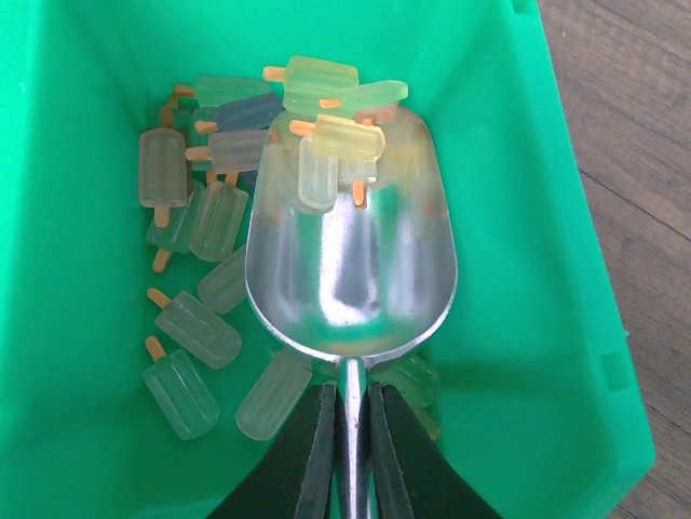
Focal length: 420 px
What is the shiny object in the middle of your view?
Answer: A metal scoop
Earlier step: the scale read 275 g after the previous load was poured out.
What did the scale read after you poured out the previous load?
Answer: 275 g
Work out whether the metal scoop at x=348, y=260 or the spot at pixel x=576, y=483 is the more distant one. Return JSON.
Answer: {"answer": "metal scoop at x=348, y=260"}
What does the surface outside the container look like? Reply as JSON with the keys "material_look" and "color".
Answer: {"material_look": "wood", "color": "brown"}
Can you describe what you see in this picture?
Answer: I see a shiny scoop held by dark gripper fingers inside a green bin, with small translucent popsicle-shaped pieces in and around it.
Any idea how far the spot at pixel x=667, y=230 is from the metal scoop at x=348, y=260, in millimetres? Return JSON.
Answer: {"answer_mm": 162}
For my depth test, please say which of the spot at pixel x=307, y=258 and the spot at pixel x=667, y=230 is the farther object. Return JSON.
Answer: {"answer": "spot at pixel x=667, y=230"}
